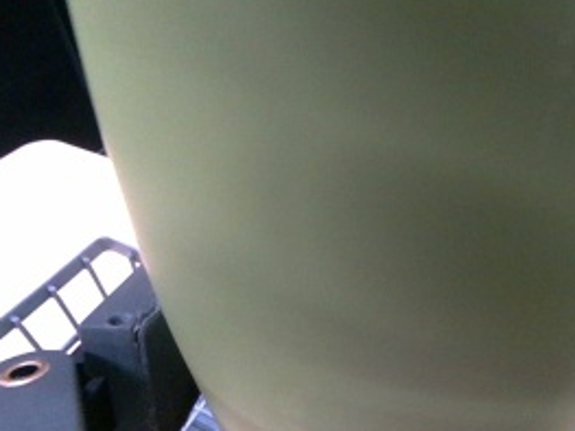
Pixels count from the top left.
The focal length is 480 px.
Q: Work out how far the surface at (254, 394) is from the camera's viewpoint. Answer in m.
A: I'd estimate 0.064 m.
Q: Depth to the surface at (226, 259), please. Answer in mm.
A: I'd estimate 51 mm.
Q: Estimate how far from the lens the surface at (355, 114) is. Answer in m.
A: It's roughly 0.038 m from the lens.
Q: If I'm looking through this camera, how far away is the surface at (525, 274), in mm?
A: Looks like 42 mm.
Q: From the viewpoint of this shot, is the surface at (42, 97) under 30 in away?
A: No
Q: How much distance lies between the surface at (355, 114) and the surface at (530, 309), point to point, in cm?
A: Roughly 2.7 cm in a straight line.
